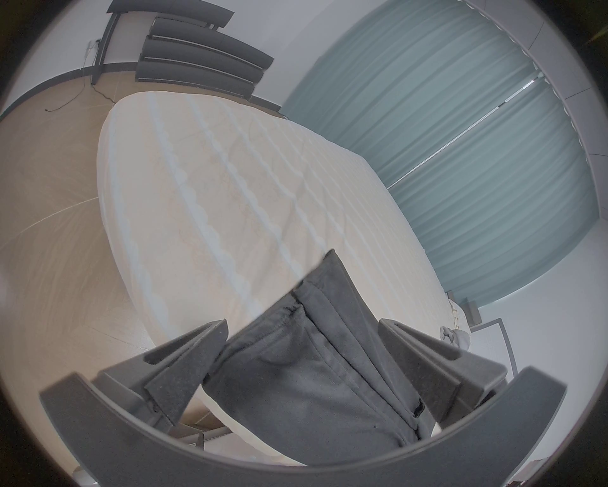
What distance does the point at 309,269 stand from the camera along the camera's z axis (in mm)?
224

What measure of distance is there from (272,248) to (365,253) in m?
0.243

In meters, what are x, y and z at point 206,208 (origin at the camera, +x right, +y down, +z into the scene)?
(-0.107, -0.039, 0.162)

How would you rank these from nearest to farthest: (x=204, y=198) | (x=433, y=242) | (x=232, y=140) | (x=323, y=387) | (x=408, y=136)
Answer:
(x=323, y=387)
(x=204, y=198)
(x=232, y=140)
(x=408, y=136)
(x=433, y=242)

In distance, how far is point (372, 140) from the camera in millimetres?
1381

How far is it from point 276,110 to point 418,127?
67.88 inches

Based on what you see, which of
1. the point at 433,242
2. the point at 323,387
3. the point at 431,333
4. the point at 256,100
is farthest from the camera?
the point at 256,100

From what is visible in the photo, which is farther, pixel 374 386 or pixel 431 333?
pixel 431 333

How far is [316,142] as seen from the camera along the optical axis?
1.813 ft

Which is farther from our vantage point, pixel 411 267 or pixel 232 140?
pixel 411 267

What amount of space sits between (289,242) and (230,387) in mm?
177

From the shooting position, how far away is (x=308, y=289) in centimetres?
19.0

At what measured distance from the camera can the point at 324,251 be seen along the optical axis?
264 millimetres

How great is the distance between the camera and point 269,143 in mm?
321

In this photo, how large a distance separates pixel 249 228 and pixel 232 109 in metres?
0.313

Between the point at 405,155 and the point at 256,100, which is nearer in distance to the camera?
the point at 405,155

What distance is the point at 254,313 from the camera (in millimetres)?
149

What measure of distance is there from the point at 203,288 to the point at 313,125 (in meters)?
2.145

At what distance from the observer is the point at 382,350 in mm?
218

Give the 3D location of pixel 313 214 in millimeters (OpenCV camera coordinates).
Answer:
(17, -53, 293)

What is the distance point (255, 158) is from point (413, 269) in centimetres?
69.0

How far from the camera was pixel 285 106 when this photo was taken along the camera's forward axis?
1.761 metres

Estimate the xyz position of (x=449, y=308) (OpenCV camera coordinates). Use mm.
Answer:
(1188, 526, 1001)
